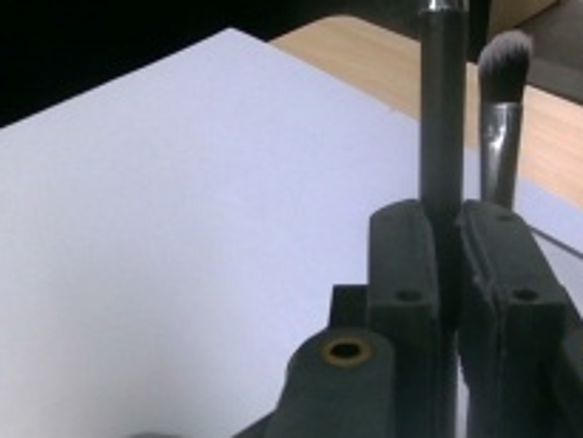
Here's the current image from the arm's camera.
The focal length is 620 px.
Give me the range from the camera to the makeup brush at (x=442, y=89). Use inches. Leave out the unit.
3.4

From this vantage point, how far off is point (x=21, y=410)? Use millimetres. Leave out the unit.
250

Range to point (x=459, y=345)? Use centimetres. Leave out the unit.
8.7

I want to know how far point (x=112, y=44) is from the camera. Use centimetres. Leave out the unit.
74.7

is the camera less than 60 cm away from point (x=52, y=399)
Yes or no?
Yes

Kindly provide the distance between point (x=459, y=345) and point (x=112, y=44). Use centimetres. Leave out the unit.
73.1

